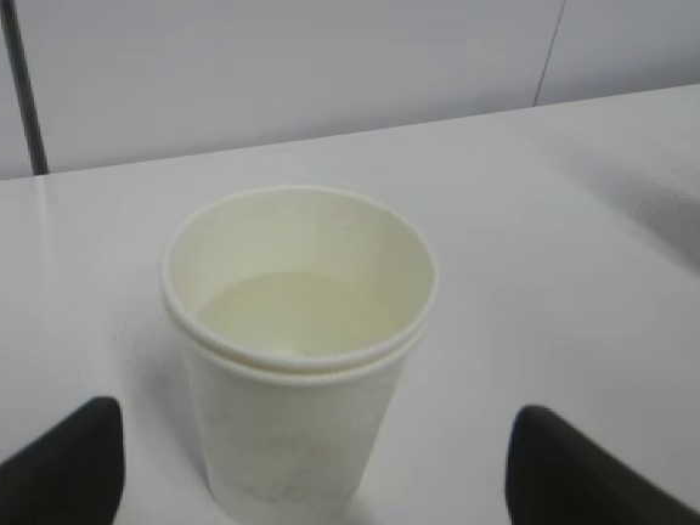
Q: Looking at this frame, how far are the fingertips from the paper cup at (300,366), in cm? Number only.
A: 1.4
